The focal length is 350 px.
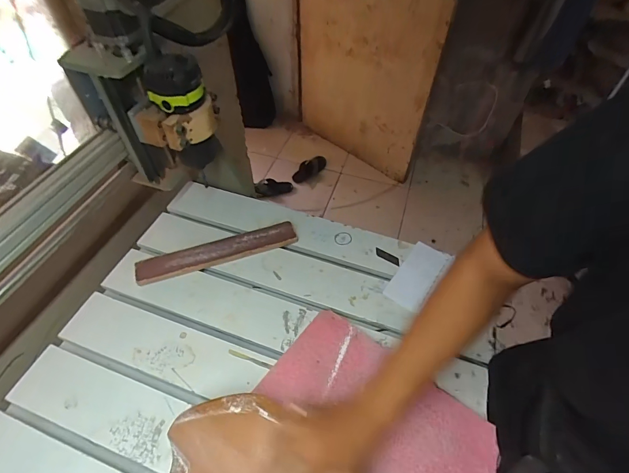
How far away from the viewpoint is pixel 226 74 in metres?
1.172

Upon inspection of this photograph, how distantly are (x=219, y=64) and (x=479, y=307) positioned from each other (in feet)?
3.545

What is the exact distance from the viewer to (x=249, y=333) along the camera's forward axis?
23.17 inches

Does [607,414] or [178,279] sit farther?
[178,279]

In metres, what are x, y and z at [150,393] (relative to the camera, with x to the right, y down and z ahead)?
(-0.249, 0.237, 0.527)

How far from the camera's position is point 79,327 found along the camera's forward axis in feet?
1.931

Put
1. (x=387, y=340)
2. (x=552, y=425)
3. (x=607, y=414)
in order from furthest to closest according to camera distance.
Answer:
1. (x=387, y=340)
2. (x=552, y=425)
3. (x=607, y=414)

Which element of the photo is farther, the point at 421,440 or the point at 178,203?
the point at 178,203

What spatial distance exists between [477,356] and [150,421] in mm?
516

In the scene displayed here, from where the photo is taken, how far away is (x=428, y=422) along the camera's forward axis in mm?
498

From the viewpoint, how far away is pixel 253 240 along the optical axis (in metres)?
0.678

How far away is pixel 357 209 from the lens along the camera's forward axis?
180.9 centimetres

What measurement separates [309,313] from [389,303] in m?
0.146

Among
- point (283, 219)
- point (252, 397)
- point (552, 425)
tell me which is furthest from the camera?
point (283, 219)

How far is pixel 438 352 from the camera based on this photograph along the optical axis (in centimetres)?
41.9

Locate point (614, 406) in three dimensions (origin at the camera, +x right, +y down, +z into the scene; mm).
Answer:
(226, 128, 261)

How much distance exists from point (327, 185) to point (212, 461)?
1.590 m

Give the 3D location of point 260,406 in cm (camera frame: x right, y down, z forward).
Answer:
(-7.4, 23.1, 47.2)

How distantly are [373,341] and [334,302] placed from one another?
0.097 metres

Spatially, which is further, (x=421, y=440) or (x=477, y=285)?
(x=421, y=440)

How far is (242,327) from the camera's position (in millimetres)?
594

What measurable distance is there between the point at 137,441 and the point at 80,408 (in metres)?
0.105

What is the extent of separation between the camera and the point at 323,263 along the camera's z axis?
0.677 m
